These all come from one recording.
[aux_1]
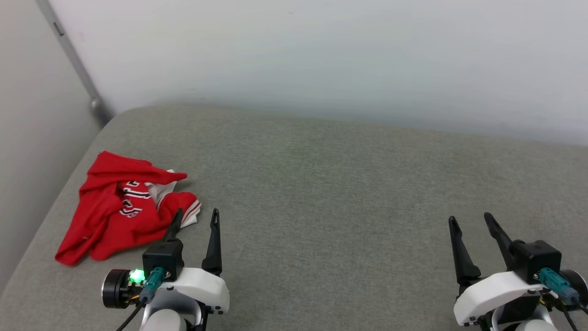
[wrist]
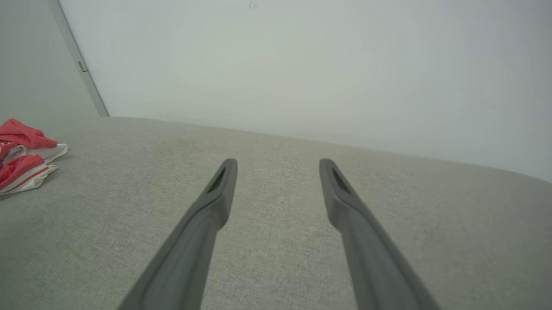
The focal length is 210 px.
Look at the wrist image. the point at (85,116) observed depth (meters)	0.764
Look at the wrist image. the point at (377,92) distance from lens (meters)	0.505
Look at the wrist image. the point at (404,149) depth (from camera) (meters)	0.556
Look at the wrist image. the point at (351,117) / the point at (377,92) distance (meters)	0.087
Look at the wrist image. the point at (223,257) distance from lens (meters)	0.219
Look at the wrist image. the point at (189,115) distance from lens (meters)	0.716
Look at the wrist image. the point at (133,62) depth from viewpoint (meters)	0.676
